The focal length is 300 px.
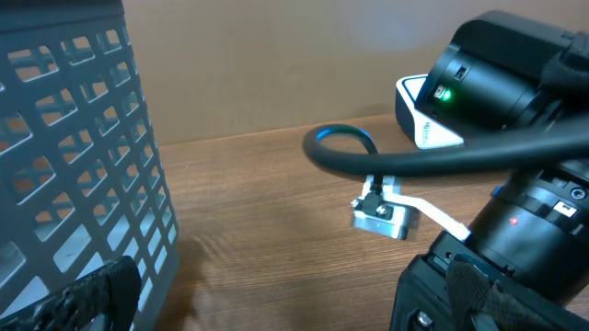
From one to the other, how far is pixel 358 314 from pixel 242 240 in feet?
0.52

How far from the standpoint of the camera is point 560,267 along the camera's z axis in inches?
5.14

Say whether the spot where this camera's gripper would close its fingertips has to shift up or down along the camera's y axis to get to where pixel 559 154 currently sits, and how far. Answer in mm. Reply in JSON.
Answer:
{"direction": "up", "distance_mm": 38}

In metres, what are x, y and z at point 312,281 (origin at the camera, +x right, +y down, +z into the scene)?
(0.016, 0.114, 0.294)

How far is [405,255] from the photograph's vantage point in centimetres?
30.8

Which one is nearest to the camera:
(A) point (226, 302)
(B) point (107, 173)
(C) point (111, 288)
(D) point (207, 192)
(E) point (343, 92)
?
(C) point (111, 288)

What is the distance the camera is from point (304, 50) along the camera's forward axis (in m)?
0.54

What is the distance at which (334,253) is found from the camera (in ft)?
1.05

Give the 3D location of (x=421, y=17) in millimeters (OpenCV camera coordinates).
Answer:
(224, -265, 529)

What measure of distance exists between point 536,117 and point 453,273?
0.335 ft

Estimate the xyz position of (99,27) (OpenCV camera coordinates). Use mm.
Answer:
(-135, -96, 203)

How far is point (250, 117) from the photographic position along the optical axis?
1.984 feet

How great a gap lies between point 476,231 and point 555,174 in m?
0.04

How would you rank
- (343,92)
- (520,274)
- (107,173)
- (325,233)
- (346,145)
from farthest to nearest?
(343,92) > (346,145) > (325,233) > (107,173) > (520,274)

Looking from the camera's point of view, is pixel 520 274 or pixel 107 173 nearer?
pixel 520 274

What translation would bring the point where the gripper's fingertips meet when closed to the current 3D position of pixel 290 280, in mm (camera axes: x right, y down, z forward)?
(-4, 81, 203)

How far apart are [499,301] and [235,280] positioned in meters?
0.27

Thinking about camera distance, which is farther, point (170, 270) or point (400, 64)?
point (400, 64)

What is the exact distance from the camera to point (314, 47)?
543mm

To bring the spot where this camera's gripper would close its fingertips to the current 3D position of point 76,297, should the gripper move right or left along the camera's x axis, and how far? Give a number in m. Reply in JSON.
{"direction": "left", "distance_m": 0.049}

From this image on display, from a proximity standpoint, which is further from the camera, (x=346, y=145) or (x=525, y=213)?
(x=346, y=145)

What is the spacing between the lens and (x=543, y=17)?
54.2 centimetres

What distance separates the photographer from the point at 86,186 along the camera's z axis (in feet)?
0.60

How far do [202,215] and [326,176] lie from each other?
186mm

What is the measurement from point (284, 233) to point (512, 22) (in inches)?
11.23

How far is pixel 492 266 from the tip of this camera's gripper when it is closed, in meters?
0.10

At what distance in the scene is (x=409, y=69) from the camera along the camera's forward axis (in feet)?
1.89
